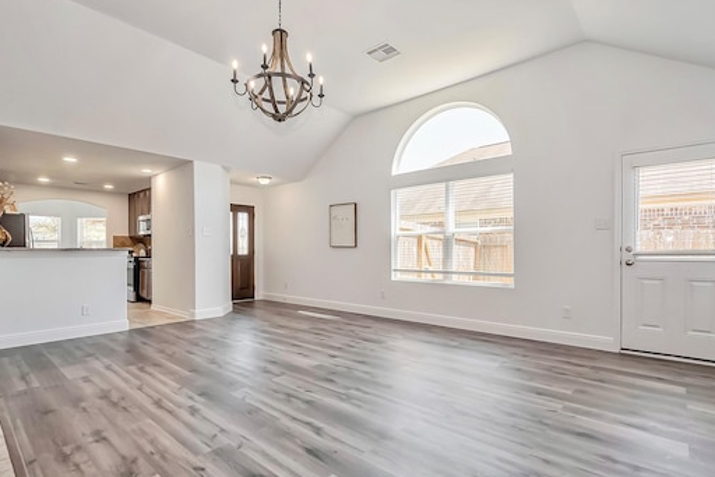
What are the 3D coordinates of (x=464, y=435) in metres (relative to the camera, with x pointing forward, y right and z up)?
(2.15, 0.62, -1.16)

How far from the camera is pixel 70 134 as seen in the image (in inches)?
170

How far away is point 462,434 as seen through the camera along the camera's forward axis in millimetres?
2167

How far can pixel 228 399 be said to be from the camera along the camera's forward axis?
8.51 feet

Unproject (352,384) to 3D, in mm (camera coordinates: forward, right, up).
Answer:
(2955, -50, -1187)

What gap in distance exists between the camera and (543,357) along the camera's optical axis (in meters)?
3.72

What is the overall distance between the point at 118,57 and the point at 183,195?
2.35 m

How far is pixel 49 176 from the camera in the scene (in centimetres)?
637

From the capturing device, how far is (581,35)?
13.4ft

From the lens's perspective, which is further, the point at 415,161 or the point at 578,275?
the point at 415,161

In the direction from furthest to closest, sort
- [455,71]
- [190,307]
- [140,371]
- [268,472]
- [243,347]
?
[190,307] → [455,71] → [243,347] → [140,371] → [268,472]

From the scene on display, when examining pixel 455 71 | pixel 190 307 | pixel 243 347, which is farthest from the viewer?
pixel 190 307

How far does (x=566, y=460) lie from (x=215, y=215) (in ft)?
18.0

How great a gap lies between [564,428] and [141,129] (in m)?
5.41

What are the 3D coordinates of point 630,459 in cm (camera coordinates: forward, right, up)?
(195, 141, -115)

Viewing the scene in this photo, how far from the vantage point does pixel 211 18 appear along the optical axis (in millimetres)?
3604

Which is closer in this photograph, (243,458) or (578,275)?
(243,458)

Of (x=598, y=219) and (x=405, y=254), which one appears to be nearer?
(x=598, y=219)

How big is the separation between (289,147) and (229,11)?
2889mm

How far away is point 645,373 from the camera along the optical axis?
3325 millimetres

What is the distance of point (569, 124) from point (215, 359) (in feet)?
14.9

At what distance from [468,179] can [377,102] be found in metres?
1.84

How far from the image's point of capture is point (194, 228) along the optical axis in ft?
18.4
